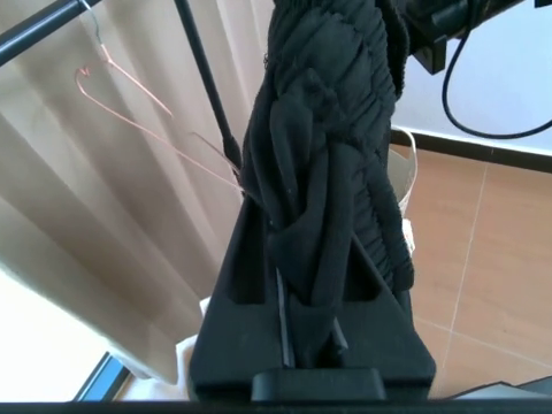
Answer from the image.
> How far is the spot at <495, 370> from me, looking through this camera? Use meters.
Depth: 1.160 m.
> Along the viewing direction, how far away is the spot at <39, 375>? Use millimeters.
1050 mm or so.
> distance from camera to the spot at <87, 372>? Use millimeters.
The depth is 1219 mm.
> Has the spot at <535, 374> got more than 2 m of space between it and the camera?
Nope
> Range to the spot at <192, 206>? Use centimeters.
It's 107.5 cm away.
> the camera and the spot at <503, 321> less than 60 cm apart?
Nope
